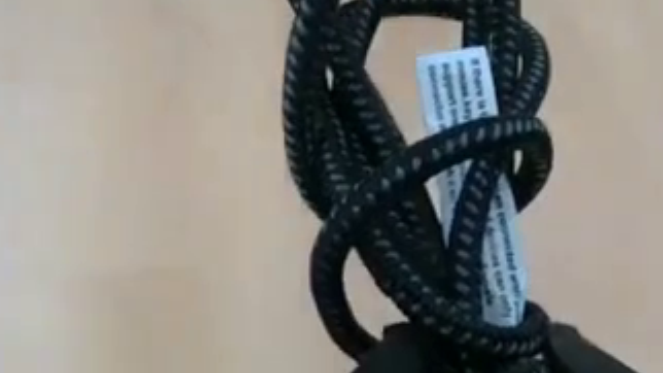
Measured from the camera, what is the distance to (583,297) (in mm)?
220

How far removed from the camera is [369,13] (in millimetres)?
116

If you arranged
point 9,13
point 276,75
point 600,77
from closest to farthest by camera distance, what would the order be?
point 600,77, point 276,75, point 9,13

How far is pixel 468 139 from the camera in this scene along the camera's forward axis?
96mm

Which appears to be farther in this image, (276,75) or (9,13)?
(9,13)

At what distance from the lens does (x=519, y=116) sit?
9.9cm

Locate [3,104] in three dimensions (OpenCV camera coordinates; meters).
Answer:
(-0.144, -0.035, 0.318)

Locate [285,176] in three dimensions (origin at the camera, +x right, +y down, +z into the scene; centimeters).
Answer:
(-1.7, -0.3, 26.9)

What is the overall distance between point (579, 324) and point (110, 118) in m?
0.212

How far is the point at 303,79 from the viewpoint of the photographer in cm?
10.8

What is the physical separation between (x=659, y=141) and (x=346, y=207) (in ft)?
0.640

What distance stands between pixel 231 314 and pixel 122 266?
4.9cm

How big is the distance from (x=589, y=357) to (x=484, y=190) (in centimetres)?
2.8

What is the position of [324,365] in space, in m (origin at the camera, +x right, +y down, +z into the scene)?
(-0.002, 0.061, 0.223)

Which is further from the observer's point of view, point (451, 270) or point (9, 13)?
point (9, 13)

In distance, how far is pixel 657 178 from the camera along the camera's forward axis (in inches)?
9.44

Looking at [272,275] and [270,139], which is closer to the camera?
[272,275]

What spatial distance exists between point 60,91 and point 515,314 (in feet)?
0.891

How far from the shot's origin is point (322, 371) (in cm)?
22.2

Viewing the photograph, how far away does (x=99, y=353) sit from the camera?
0.790 ft

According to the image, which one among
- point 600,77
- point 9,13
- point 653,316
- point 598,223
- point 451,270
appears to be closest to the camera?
point 451,270

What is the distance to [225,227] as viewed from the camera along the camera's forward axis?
0.261 metres
